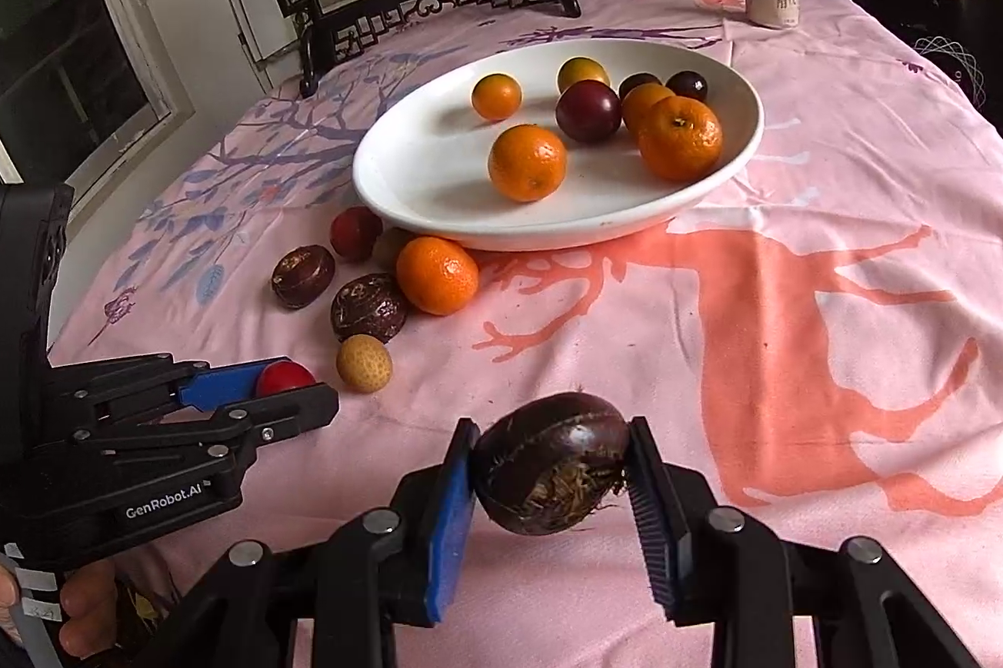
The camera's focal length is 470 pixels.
### Which has the larger depth value, the red cherry tomato located at column 282, row 377 or the wrinkled passion fruit located at column 547, row 463?
[A] the red cherry tomato
[B] the wrinkled passion fruit
[A]

### How wide is the wrinkled passion fruit located at column 547, row 463, so I know how far to open the claw?
[A] 0.039 metres
[B] 0.009 metres
[C] 0.004 metres
[D] 0.019 metres
[A]

### Determine the distance from the wrinkled passion fruit located at column 547, row 463 to the white plate located at column 418, row 165.
[A] 0.254 metres
[B] 0.531 metres
[A]

